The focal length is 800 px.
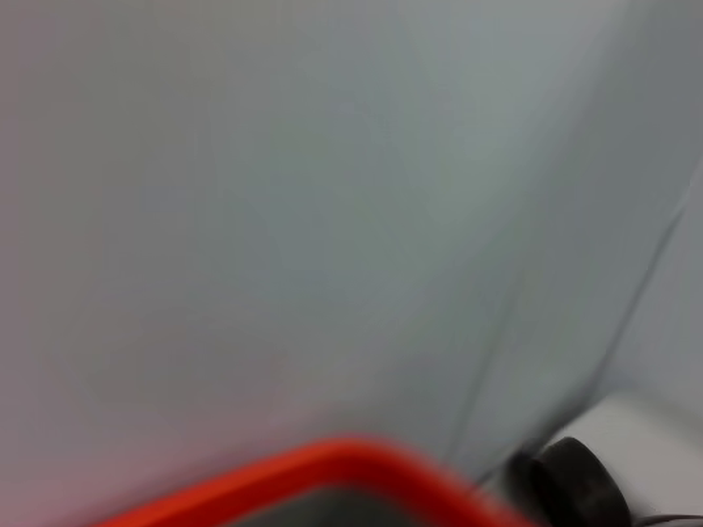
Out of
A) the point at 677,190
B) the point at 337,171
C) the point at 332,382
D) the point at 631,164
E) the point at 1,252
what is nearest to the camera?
the point at 1,252

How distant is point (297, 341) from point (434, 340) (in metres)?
0.14

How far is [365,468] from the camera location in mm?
402

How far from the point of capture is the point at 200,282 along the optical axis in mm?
301

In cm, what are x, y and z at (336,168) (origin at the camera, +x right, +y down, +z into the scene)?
(-0.6, -4.0, 33.1)

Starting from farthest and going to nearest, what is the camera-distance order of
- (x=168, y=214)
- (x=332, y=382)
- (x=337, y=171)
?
(x=332, y=382) > (x=337, y=171) > (x=168, y=214)

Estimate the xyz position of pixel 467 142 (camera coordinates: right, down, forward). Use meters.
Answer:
(0.059, -0.062, 0.405)

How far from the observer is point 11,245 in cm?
23.2

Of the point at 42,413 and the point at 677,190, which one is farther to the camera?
the point at 677,190

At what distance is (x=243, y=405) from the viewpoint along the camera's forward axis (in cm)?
36.5

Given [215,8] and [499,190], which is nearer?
[215,8]

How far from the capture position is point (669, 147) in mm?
694

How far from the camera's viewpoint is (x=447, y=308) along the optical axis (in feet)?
1.59

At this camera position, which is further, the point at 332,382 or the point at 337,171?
the point at 332,382

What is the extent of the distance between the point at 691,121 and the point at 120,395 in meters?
0.59

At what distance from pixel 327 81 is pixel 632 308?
25.42 inches

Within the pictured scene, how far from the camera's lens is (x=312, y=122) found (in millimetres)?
306

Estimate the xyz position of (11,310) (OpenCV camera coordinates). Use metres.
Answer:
(-0.103, 0.014, 0.244)

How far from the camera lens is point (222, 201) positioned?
0.29 meters

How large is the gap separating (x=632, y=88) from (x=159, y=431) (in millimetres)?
399

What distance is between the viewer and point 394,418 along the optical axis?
0.49 meters

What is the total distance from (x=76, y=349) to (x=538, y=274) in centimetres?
38.7

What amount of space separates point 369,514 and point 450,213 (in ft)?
0.53
